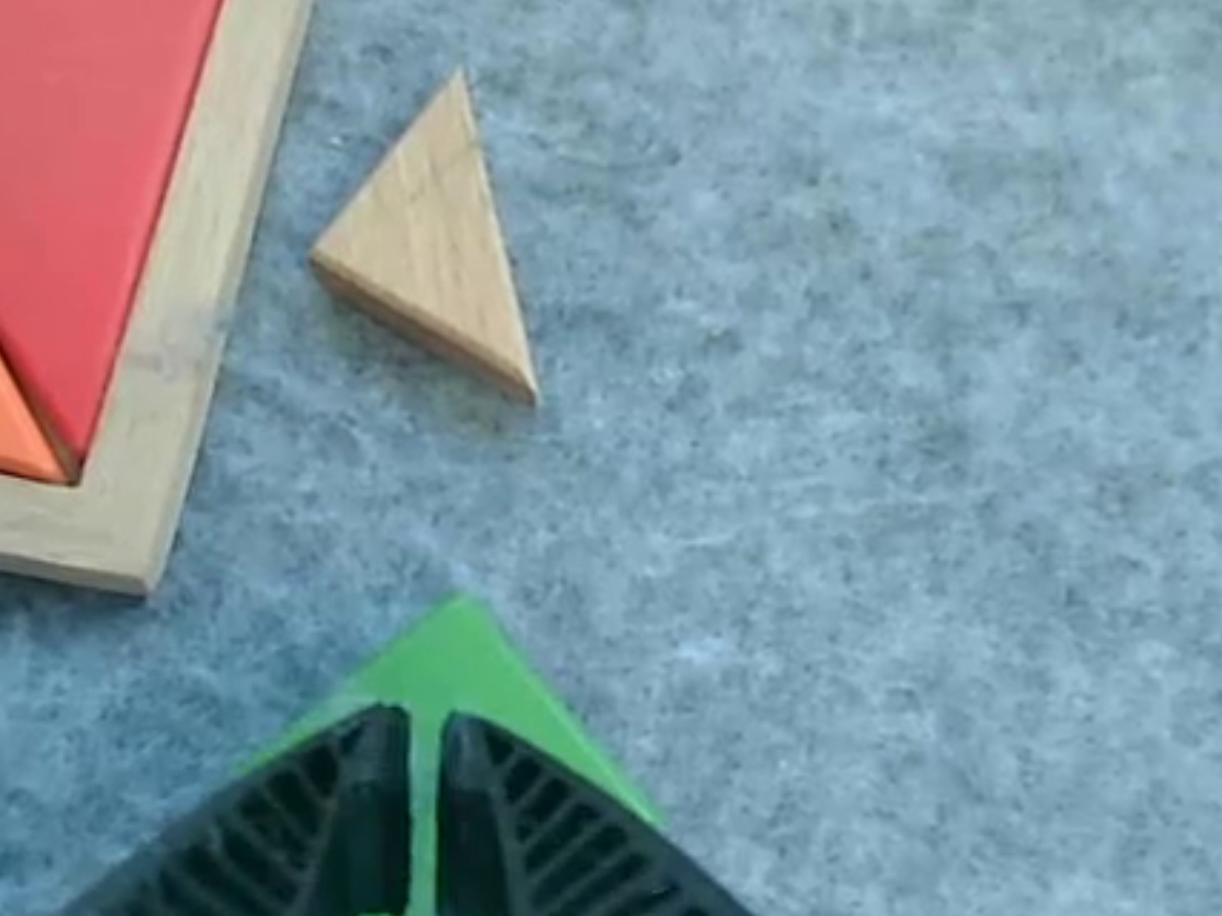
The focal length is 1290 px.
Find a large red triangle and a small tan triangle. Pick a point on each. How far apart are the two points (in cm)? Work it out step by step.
Large red triangle: at (21, 84), depth ~ 16.2 cm
Small tan triangle: at (416, 256), depth ~ 16.0 cm
Gap in the image plane ~ 5.4 cm
Depth gap = 16.2 - 16.0 = 0.2 cm
Distance = sqrt(gap in the image plane**2 + depth gap**2) = sqrt(5.4**2 + 0.2**2) = 5.4 cm
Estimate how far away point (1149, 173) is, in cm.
18.0
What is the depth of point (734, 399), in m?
0.165
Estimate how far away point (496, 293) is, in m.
0.158
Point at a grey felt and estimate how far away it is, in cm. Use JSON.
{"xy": [925, 516], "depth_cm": 16.2}
